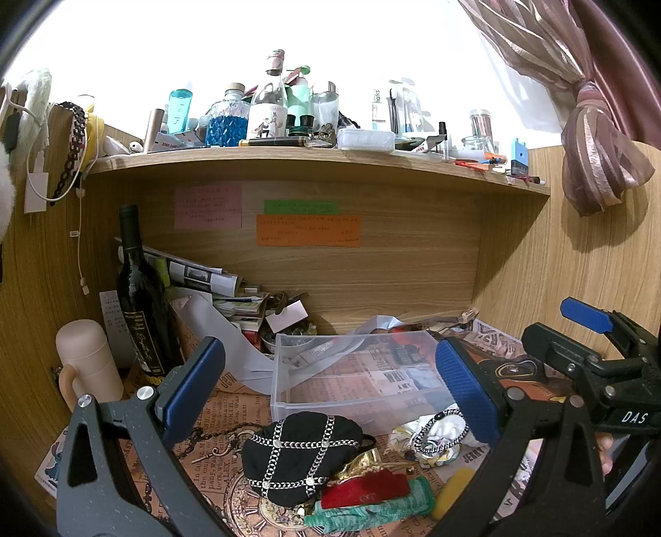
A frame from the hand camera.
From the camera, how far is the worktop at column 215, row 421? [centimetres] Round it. about 27 cm
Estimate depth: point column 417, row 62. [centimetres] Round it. about 45 cm
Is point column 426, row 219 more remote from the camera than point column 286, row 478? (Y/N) Y
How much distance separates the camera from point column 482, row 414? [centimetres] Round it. about 6 cm
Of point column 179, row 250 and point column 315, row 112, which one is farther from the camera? point column 179, row 250
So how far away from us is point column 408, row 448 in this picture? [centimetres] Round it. about 23 cm
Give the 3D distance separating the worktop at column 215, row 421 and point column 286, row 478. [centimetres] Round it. about 16 cm
